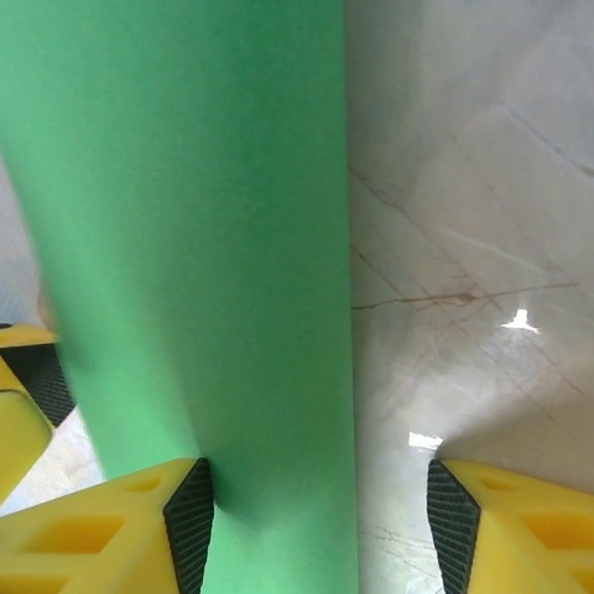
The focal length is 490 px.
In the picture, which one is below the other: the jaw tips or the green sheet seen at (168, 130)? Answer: the jaw tips
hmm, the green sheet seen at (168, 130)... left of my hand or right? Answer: left
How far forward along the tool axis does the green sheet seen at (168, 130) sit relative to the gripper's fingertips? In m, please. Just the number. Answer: 0.007
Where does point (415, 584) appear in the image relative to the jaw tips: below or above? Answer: below
